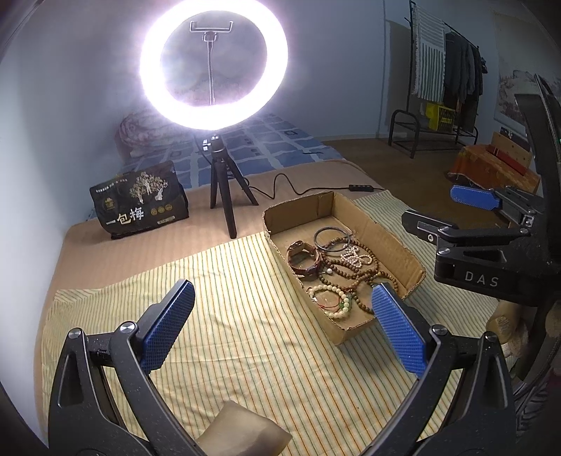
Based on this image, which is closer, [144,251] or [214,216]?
[144,251]

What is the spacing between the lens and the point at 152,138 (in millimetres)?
932

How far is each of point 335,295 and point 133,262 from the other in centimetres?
40.8

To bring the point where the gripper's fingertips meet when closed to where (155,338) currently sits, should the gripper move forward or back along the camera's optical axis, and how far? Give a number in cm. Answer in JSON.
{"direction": "back", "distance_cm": 7.0}

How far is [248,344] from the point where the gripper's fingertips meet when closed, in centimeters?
19.3

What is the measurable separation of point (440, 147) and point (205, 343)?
2699 millimetres

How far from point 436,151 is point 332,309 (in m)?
2.35

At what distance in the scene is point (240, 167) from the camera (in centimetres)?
73.0

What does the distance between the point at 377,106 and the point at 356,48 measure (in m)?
0.63

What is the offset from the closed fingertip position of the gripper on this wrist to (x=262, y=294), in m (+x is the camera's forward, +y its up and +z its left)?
(0.199, -0.080, 0.029)

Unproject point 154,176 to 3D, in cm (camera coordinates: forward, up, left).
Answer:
(41.5, 10.1, 28.2)

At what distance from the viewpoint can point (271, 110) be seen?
5.122ft

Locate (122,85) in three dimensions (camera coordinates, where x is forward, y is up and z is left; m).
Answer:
(0.775, 0.763, 0.887)

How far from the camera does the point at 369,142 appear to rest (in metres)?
1.87

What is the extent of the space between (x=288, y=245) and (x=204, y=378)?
271 mm

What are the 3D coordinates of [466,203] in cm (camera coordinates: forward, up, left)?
(15.8, 1.8, -18.7)

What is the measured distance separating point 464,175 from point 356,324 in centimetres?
161.0

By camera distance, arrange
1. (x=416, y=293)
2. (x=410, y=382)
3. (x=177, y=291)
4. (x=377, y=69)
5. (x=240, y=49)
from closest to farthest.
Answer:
(x=177, y=291)
(x=410, y=382)
(x=240, y=49)
(x=416, y=293)
(x=377, y=69)

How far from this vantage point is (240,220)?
0.48 metres

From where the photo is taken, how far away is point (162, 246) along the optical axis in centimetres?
42.0

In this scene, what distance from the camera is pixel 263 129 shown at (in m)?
1.12

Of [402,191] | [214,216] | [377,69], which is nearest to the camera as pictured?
[214,216]

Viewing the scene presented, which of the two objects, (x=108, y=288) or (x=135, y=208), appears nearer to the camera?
(x=108, y=288)

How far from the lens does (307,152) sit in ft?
2.69

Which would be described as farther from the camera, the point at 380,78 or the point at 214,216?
the point at 380,78

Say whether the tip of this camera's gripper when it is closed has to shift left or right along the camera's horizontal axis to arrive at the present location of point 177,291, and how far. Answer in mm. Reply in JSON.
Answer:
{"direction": "left", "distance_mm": 46}

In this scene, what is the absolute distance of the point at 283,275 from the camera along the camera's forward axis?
1.166 ft
